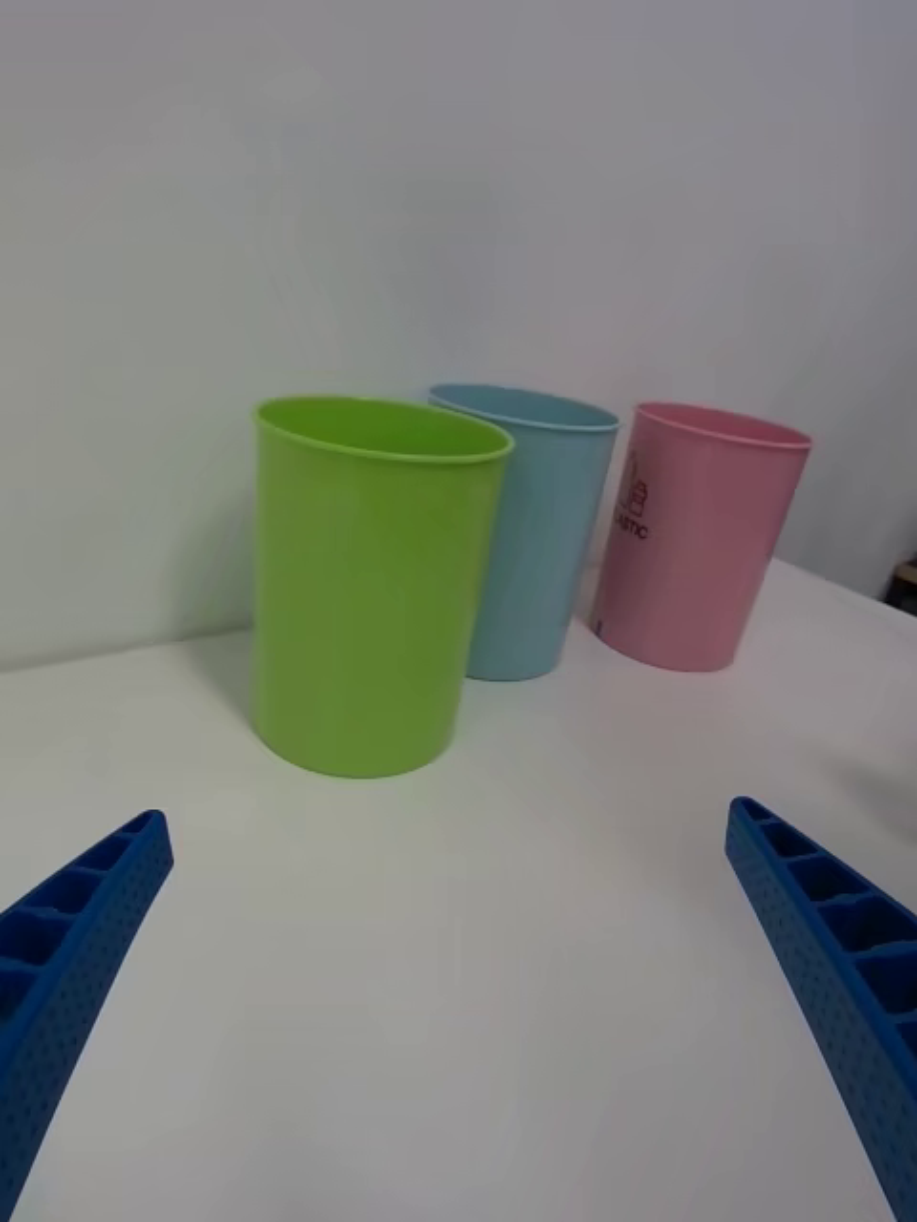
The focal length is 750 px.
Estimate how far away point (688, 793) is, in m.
0.505
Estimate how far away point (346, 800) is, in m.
0.453
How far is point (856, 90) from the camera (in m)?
0.781
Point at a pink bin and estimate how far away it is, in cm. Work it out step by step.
Position in the image: (694, 535)
Endpoints: (612, 522), (771, 557)
Size in the image = √((771 − 612)² + (557 − 522)²) = 163 px
Actual size ≈ 13.7 cm
Depth = focal length × actual size ÷ size in the image = 750 × 13.7 ÷ 163 = 63.0 cm
